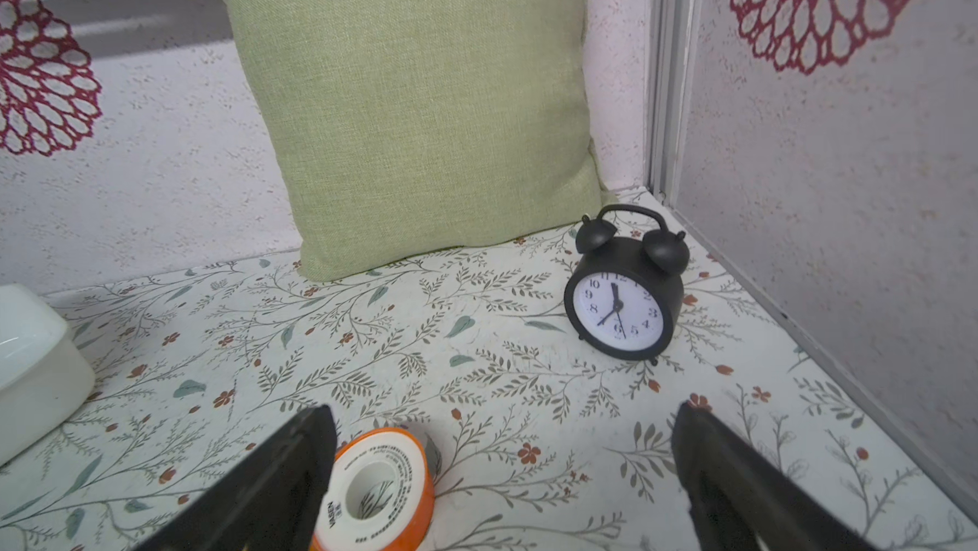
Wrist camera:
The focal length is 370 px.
The axial distance from the jaws to the spool seen at <396, 492> is 7.1 centimetres.
Lining up the fingers on the spool seen at <396, 492> means moving them 6.7 centimetres to the left and 15.5 centimetres down.
